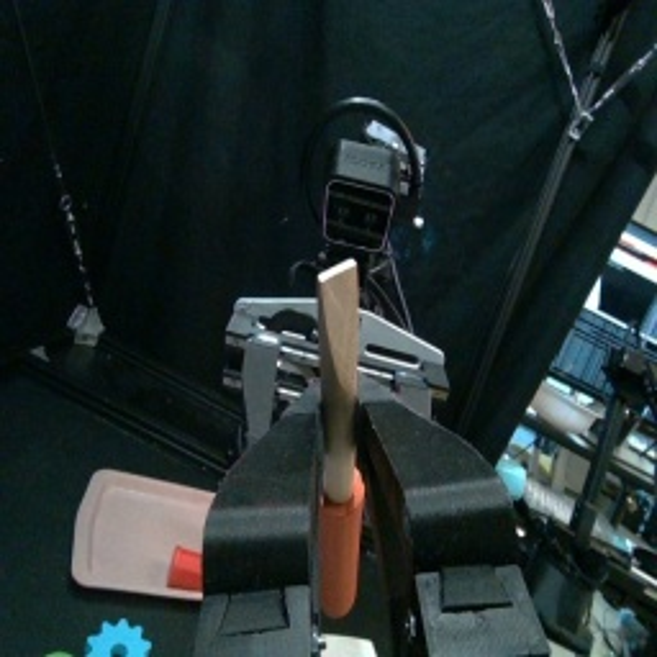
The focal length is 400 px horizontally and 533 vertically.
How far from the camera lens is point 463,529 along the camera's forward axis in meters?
0.07

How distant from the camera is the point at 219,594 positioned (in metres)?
0.07

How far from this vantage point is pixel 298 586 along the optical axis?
0.229ft

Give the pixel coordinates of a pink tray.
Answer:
[116, 514]

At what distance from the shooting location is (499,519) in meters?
0.07

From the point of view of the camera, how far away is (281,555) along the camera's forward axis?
0.07 meters
